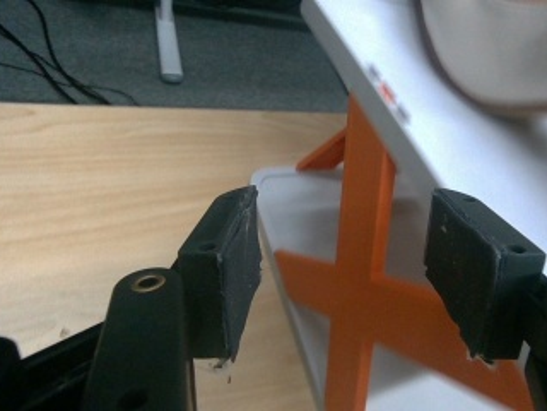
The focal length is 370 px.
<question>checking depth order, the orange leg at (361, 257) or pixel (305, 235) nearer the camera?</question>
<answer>the orange leg at (361, 257)</answer>
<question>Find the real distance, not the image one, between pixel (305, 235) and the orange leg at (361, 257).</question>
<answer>about 5.0 inches</answer>
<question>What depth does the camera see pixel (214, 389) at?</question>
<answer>about 8.9 inches</answer>
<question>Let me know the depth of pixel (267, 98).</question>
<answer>about 55.6 inches</answer>
